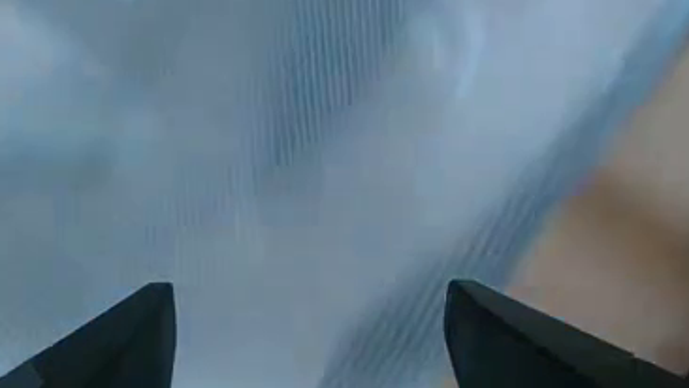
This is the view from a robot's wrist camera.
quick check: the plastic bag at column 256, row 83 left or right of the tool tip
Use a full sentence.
The plastic bag at column 256, row 83 lies to the gripper's left.
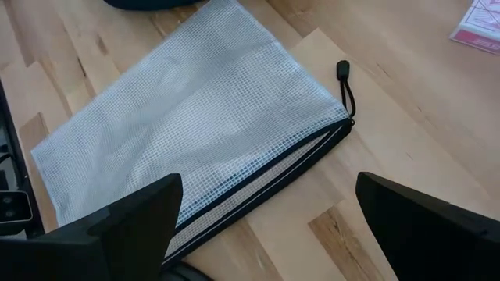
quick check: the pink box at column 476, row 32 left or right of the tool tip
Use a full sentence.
The pink box at column 476, row 32 lies to the gripper's right.
